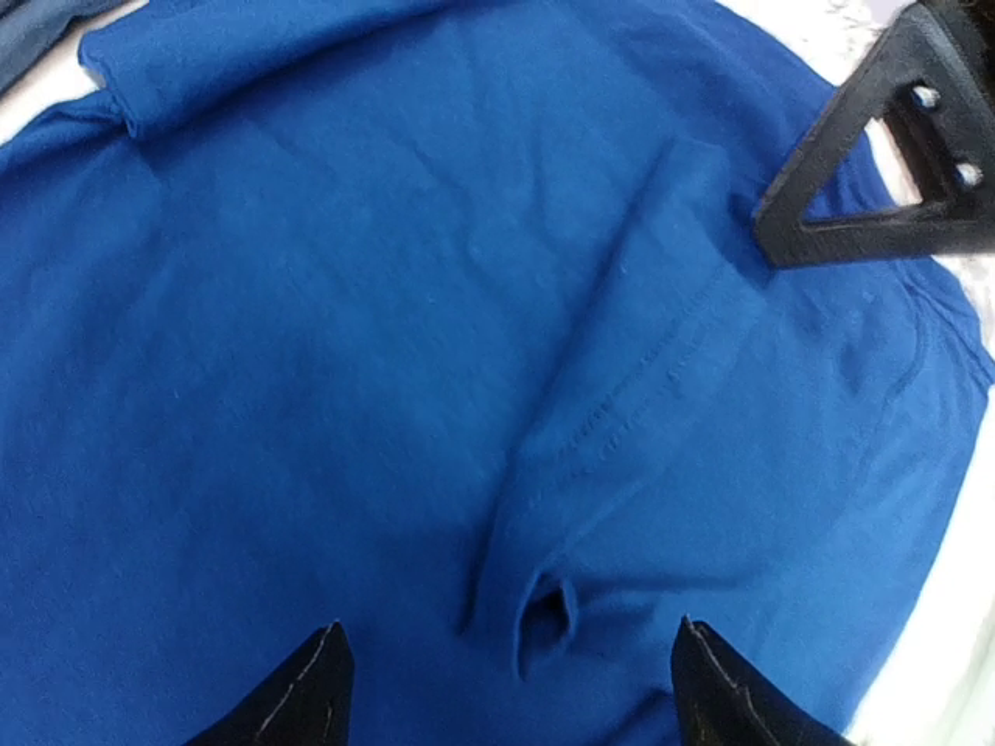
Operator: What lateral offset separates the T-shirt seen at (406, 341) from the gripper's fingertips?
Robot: 26 mm to the left
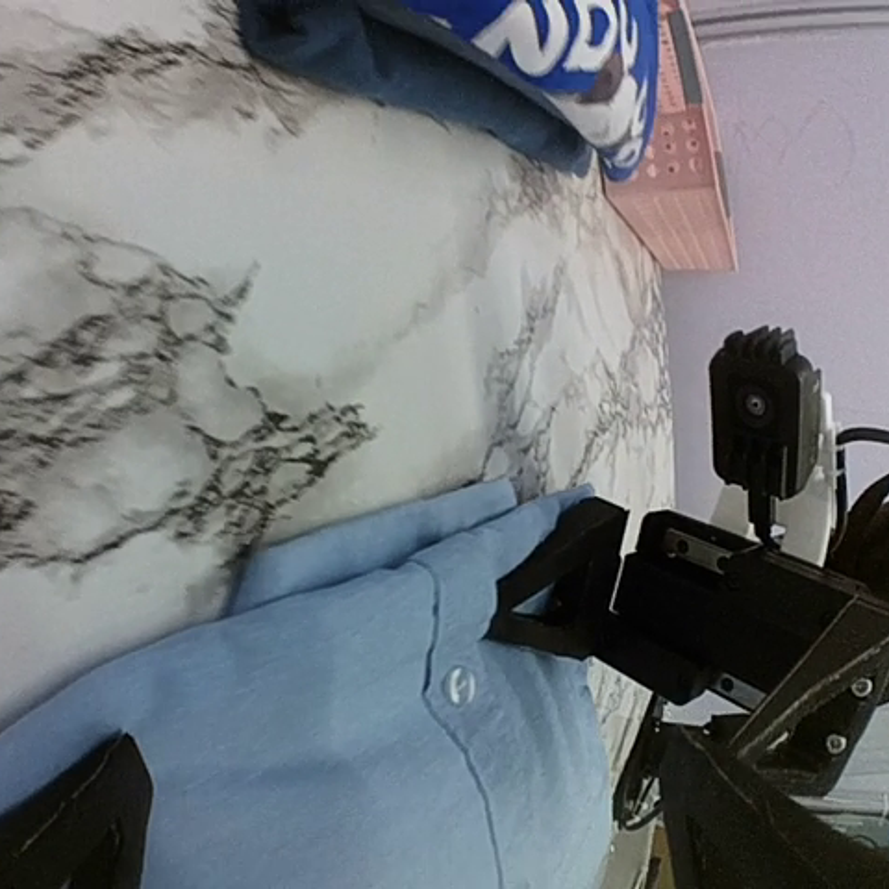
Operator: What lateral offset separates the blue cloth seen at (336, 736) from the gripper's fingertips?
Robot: 16 mm to the left
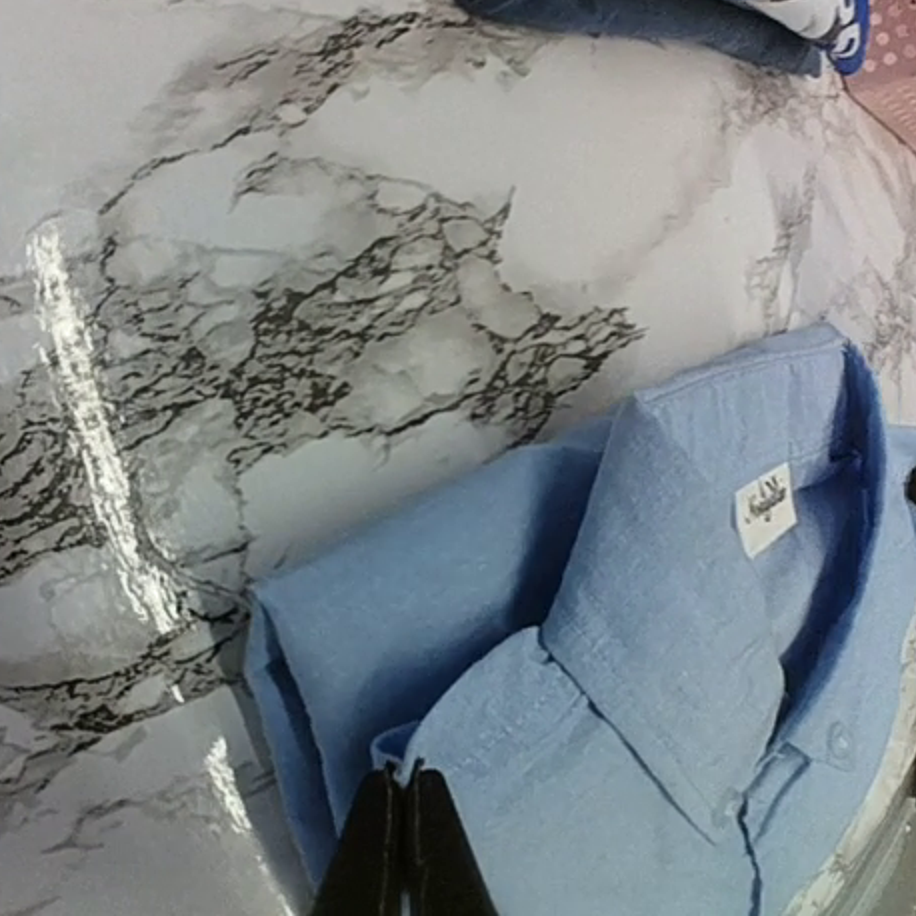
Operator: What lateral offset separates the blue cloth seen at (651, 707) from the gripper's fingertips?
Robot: 53 mm to the right
